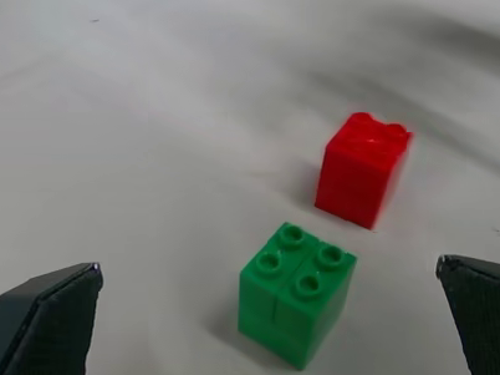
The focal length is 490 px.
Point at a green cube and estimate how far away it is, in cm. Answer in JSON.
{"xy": [292, 285], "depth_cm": 16.6}
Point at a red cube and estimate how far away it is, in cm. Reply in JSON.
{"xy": [365, 155], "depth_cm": 21.1}
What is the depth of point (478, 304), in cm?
8.9
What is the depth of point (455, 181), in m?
0.251
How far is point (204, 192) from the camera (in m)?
0.249
